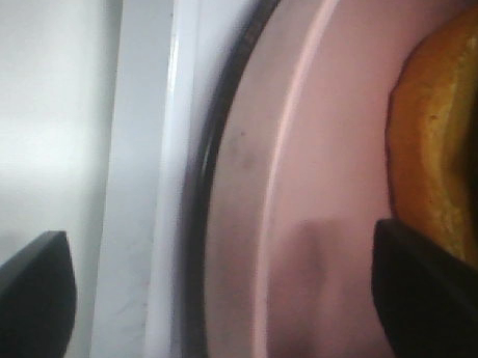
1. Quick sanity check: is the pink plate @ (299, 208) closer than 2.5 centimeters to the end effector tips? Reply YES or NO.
NO
